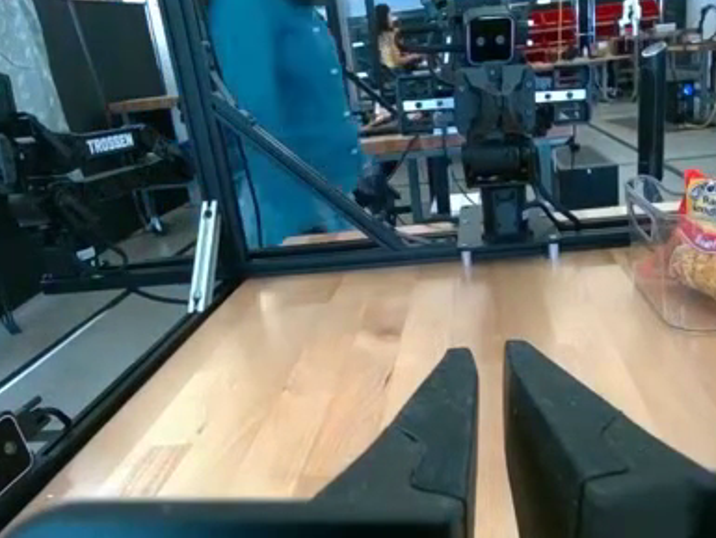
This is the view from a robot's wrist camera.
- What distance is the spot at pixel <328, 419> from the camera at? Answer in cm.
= 45.7
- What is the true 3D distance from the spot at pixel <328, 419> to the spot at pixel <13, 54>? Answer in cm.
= 368.4
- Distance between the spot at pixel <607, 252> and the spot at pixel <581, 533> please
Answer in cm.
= 70.8
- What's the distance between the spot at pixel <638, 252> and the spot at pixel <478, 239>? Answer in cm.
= 20.9
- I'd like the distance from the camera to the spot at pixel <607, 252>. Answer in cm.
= 71.0
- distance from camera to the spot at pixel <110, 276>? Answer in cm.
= 84.4
